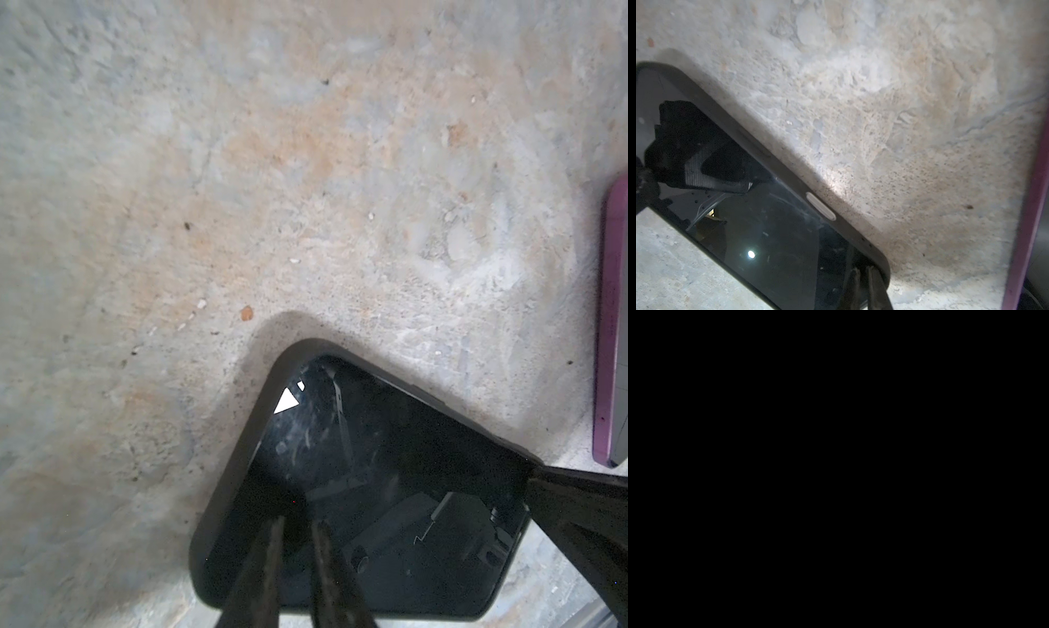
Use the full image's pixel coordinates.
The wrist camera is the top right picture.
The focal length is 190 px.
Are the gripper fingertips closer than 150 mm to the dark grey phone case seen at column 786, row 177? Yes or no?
Yes
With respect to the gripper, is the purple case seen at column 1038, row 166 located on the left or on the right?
Right, that's it.
